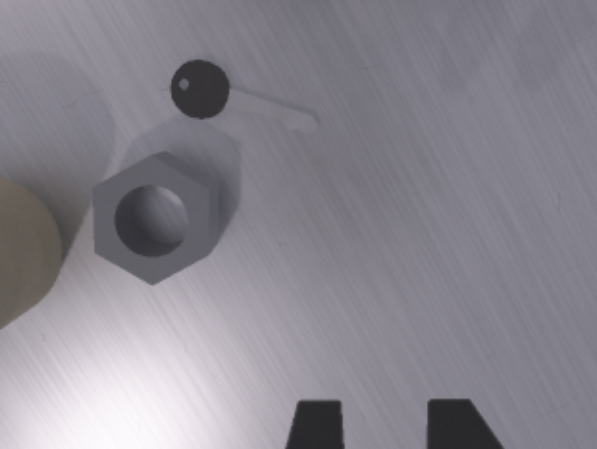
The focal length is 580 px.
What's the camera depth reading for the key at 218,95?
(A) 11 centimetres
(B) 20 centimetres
(B)
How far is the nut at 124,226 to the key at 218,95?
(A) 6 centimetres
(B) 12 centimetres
(A)
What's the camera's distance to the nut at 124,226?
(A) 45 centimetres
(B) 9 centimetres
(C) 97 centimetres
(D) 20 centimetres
(D)
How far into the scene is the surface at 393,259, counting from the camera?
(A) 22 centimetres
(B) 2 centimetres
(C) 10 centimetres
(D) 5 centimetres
(A)
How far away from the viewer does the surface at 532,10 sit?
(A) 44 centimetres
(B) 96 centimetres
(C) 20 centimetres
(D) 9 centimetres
(C)
